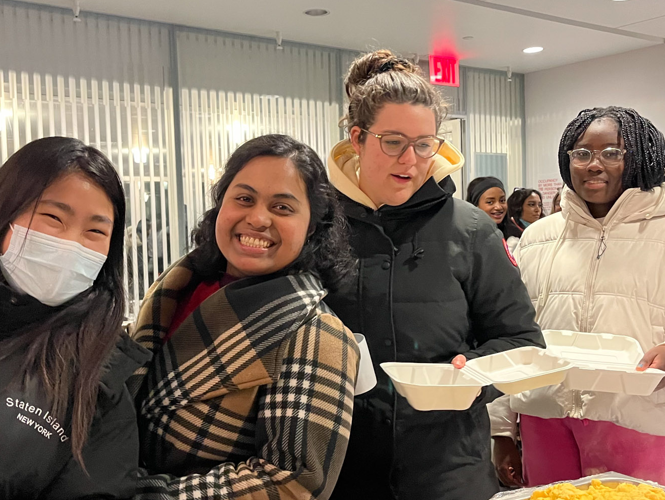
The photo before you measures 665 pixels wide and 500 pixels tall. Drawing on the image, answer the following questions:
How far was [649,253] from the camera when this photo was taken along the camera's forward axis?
1892 millimetres

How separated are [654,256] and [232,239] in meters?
1.14

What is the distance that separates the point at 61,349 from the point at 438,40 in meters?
4.18

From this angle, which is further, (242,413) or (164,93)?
(164,93)

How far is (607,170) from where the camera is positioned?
194 cm

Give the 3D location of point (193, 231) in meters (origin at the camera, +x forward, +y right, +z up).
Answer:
(1.61, -0.32, 0.04)

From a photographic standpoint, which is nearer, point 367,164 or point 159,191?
point 367,164

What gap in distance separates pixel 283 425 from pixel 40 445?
40cm

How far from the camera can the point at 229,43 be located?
4.50m

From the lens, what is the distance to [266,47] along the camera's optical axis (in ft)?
15.3

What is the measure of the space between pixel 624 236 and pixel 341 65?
3408 millimetres

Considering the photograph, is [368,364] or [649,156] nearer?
[368,364]

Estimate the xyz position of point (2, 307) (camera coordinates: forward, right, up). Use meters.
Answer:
(1.15, -0.54, -0.09)

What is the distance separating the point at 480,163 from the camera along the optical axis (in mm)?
5841

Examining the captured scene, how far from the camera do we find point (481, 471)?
1694 mm

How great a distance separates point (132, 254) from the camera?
13.6ft

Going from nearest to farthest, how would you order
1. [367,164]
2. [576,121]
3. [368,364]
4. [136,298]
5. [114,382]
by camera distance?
1. [114,382]
2. [368,364]
3. [367,164]
4. [576,121]
5. [136,298]

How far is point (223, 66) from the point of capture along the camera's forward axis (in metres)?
4.47

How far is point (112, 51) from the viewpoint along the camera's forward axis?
13.1 feet

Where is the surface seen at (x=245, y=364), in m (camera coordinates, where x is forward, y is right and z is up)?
(1.26, -0.16, -0.20)

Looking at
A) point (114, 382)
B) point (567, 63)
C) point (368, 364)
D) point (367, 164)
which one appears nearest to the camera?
point (114, 382)

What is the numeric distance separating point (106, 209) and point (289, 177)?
357 millimetres

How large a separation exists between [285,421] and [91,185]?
531 mm
